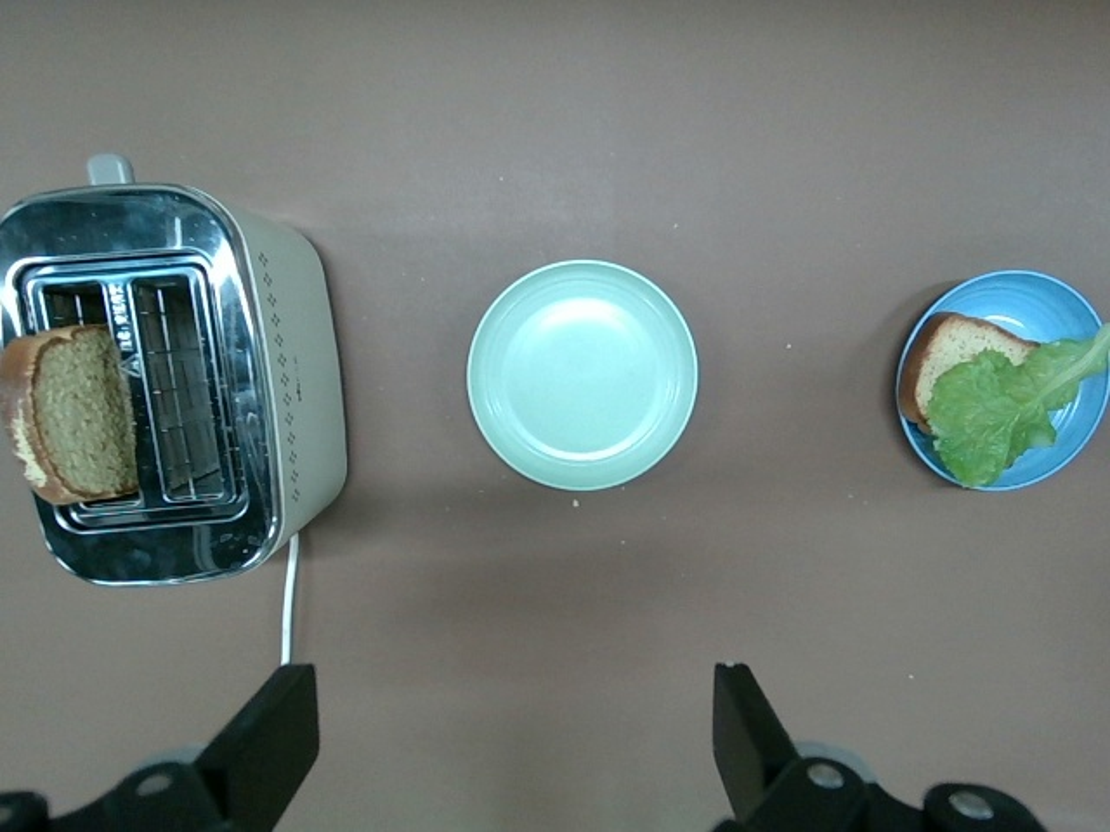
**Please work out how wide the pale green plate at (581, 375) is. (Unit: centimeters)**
19.9 cm

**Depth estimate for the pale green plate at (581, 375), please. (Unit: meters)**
0.595 m

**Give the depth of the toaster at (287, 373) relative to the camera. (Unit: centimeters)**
45.0 cm

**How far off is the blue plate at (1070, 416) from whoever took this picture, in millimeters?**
613 mm

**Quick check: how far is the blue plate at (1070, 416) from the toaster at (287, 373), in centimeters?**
67.4 cm

